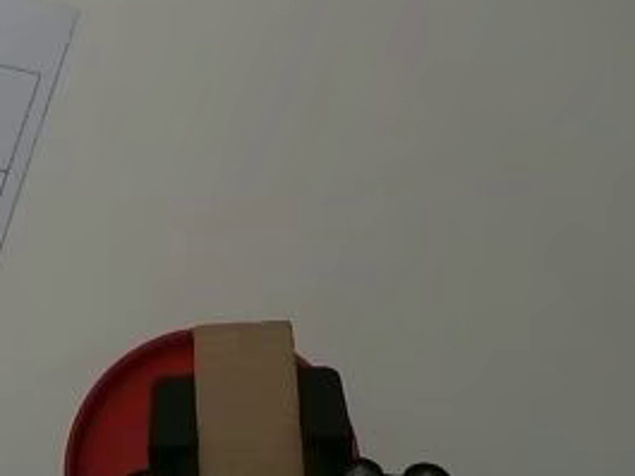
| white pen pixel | Not visible |
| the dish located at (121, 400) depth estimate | 22.2 centimetres |
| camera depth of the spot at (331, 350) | 24.2 centimetres |
